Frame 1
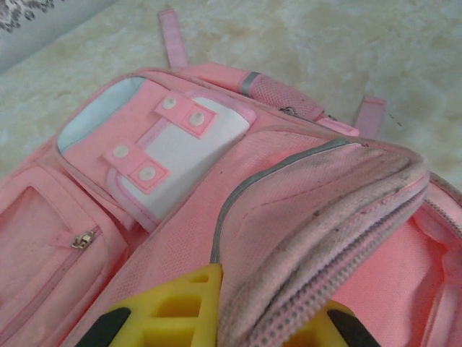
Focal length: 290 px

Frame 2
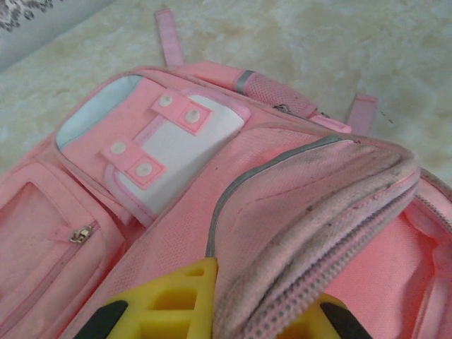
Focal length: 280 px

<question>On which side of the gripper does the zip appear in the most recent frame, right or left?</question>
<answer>Left</answer>
